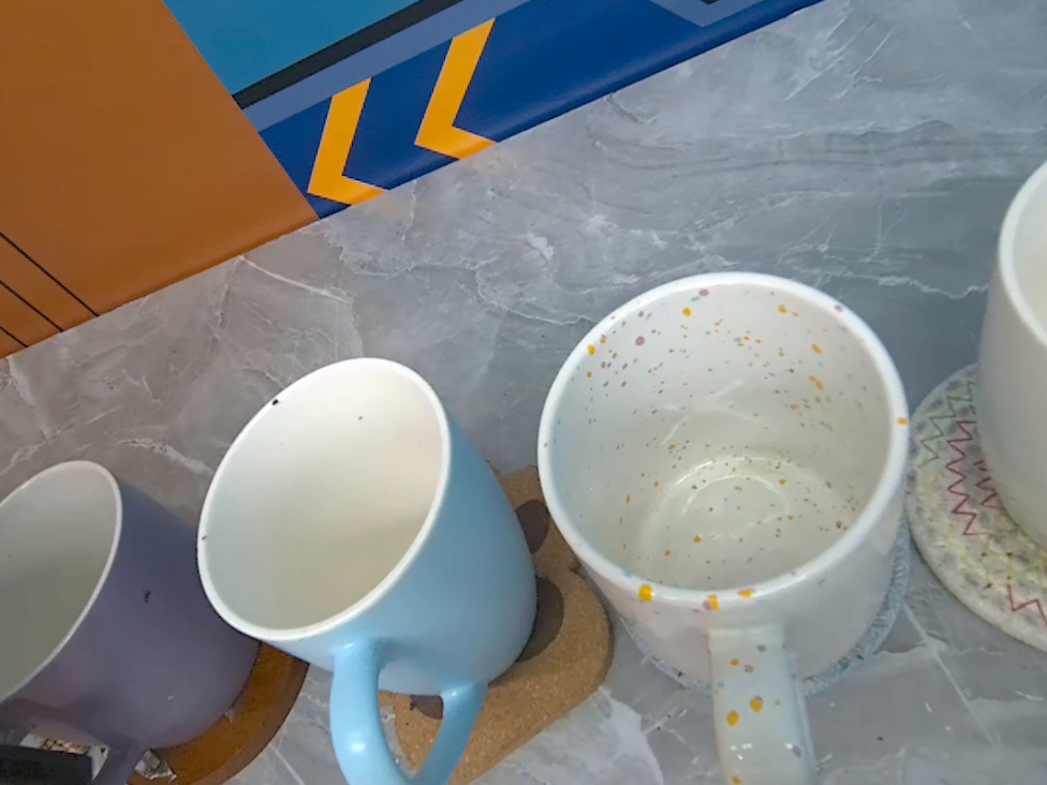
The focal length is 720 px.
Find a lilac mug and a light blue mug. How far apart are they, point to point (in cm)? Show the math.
Lilac mug: at (77, 640), depth ≈ 23.4 cm
Light blue mug: at (421, 595), depth ≈ 19.1 cm
Difference in the image plane ≈ 11.9 cm
Depth difference = 23.4 - 19.1 = 4.3 cm
Total distance = sqrt(difference in the image plane^2 + depth difference^2) = sqrt(11.9^2 + 4.3^2) = 12.7 cm
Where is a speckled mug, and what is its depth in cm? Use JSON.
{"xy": [727, 417], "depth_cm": 25.0}
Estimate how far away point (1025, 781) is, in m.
0.203
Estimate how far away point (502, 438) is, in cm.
33.4
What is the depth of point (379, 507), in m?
0.258
